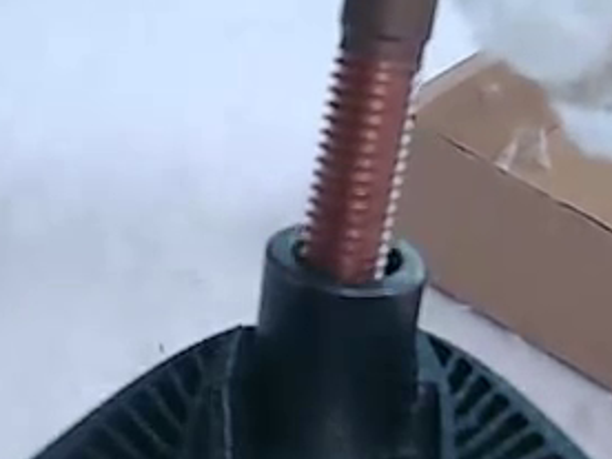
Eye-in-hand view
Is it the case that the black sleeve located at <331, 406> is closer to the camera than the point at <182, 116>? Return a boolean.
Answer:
True
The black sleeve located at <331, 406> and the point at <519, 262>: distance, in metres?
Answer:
0.117 m.
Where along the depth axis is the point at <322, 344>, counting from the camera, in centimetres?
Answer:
11.5 cm.
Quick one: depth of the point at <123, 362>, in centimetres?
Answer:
21.8 cm.
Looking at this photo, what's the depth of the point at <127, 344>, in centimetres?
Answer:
22.2 cm.
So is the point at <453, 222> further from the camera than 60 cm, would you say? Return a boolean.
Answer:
False
